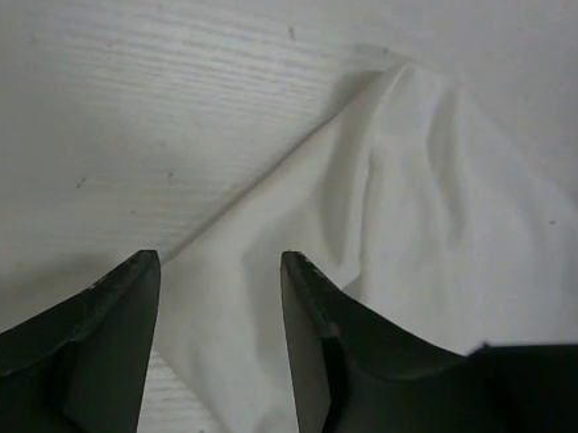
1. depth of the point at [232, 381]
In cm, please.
around 19.4cm
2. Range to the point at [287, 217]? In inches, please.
around 7.8in
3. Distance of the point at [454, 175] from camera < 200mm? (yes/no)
no
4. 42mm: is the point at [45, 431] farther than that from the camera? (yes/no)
yes
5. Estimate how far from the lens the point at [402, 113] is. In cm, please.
around 21.7cm
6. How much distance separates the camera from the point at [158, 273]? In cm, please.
around 15.8cm
